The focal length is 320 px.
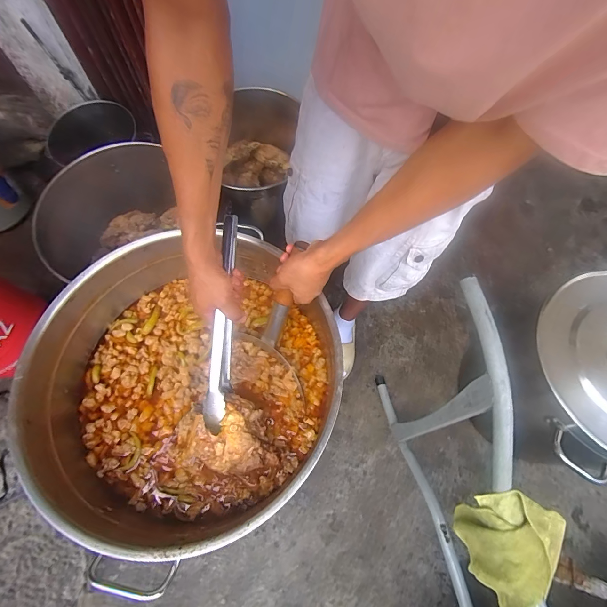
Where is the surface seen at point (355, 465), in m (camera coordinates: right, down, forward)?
(0.165, 0.508, 1.012)

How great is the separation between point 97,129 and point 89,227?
1.885ft

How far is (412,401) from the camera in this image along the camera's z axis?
42.59 inches

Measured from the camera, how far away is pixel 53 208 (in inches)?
33.30

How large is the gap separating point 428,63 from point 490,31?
5.1 centimetres

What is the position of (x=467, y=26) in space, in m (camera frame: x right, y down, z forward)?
(0.101, -0.171, 0.198)

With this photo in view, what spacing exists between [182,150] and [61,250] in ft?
2.302

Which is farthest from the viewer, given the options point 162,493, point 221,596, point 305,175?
point 221,596

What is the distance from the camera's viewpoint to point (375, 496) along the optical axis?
990 mm

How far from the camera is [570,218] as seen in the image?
1.331 meters

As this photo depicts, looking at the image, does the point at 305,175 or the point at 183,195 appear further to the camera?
the point at 305,175

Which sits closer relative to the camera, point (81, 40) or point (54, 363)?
point (54, 363)

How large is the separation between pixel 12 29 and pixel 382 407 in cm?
191.6

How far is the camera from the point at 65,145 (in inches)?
44.88

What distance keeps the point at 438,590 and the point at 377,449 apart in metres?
0.389

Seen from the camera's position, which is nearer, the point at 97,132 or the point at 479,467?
the point at 479,467

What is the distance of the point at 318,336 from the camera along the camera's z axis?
0.674m

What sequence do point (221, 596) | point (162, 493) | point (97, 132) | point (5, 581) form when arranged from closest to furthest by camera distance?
point (162, 493) < point (221, 596) < point (5, 581) < point (97, 132)

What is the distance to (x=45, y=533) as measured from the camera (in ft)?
3.295

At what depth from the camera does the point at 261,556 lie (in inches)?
35.90

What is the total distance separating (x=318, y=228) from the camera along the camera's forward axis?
29.54 inches

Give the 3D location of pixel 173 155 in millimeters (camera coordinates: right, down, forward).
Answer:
(-157, -179, 388)

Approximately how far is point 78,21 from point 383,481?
1.733 metres
